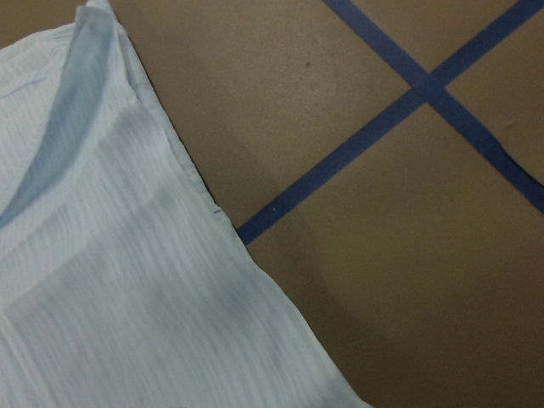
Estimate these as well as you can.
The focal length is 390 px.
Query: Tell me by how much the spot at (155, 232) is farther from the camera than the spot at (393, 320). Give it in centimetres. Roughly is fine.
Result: 3 cm.
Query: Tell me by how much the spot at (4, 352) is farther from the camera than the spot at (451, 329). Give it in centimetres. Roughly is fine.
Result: 6 cm.
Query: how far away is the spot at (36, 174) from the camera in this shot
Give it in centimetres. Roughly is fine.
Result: 25 cm.
